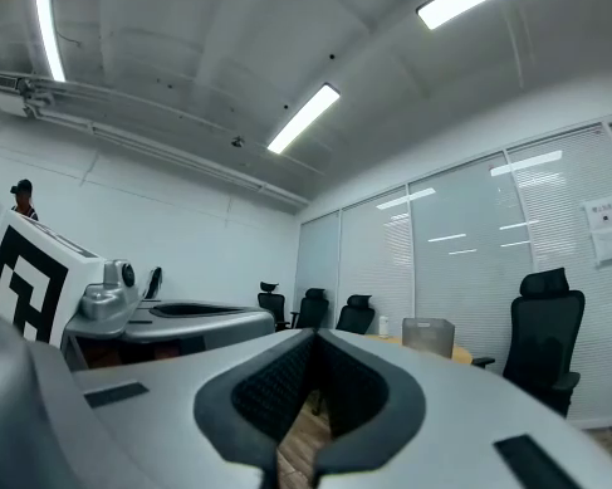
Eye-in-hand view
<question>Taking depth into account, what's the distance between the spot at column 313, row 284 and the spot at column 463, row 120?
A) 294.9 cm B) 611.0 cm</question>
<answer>A) 294.9 cm</answer>
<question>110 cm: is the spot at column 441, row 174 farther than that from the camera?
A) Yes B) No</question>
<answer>A) Yes</answer>
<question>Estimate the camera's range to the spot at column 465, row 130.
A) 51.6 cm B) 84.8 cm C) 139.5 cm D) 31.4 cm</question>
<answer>C) 139.5 cm</answer>
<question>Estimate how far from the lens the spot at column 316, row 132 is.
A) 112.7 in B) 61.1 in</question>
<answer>A) 112.7 in</answer>
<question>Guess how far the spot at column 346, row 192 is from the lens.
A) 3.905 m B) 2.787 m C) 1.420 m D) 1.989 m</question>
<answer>B) 2.787 m</answer>
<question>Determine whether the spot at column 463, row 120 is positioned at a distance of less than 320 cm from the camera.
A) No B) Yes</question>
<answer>B) Yes</answer>
